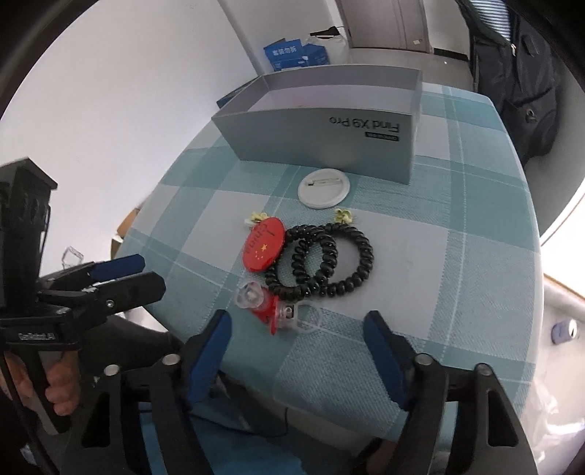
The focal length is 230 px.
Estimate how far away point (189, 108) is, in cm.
81.6
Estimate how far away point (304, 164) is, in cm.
19.4
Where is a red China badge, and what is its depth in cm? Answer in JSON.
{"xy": [263, 243], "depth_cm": 15.4}
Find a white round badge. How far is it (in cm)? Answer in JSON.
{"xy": [324, 188], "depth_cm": 17.3}
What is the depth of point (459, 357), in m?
0.09
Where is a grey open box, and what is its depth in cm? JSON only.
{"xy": [329, 139], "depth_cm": 15.1}
